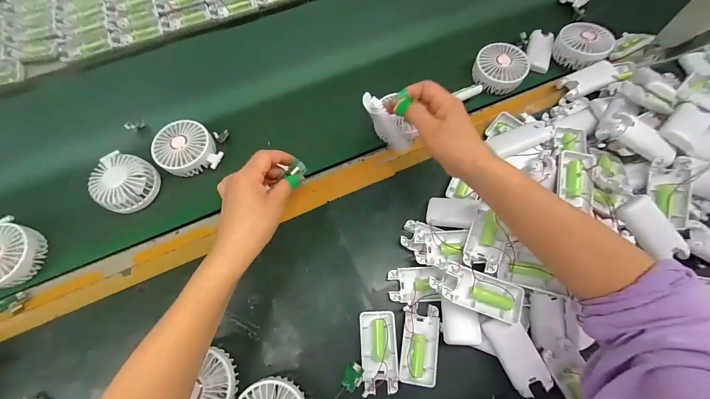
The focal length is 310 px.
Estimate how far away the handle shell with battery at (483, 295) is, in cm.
37.8
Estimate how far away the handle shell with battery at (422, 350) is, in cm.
39.7
